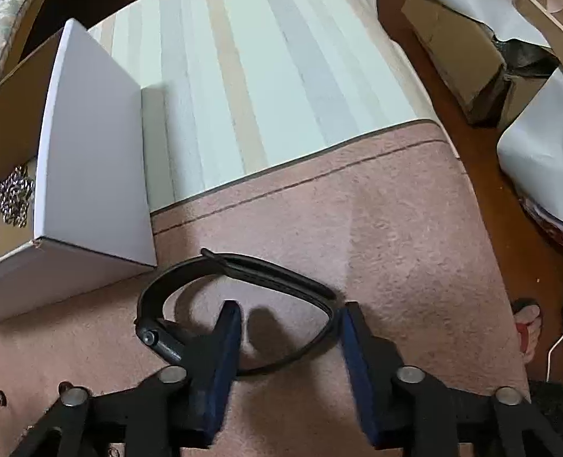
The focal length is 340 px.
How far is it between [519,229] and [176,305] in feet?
1.98

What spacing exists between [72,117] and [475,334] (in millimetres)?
188

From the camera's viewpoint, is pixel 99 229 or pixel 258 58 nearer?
pixel 99 229

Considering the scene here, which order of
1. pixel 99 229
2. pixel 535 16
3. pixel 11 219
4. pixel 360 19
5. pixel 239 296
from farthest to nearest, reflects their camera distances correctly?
pixel 535 16 > pixel 11 219 > pixel 360 19 > pixel 239 296 > pixel 99 229

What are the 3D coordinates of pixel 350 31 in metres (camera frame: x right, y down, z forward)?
(0.039, -0.111, 0.163)

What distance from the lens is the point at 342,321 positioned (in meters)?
0.12

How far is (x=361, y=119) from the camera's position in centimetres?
14.8

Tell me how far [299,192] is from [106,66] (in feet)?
0.41

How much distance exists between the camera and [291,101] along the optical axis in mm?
160

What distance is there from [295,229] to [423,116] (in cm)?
8.1

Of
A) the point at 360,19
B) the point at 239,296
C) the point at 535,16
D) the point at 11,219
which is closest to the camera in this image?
the point at 239,296

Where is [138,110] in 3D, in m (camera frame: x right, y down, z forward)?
(-0.085, -0.070, 0.177)

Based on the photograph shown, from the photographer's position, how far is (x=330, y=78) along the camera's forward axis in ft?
0.52

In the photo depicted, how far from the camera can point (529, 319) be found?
1.454ft

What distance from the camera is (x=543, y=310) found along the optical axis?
45.5 cm

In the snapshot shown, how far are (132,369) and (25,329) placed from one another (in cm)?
10.2

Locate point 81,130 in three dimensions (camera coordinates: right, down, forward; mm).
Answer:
(-84, -41, 118)

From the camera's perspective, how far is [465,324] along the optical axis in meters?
0.12

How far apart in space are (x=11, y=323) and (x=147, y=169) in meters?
0.16

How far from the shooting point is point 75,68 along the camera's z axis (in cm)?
11.9

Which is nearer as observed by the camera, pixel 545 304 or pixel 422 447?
pixel 422 447

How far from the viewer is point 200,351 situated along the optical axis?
91 millimetres

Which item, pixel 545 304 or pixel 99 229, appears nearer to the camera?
pixel 99 229
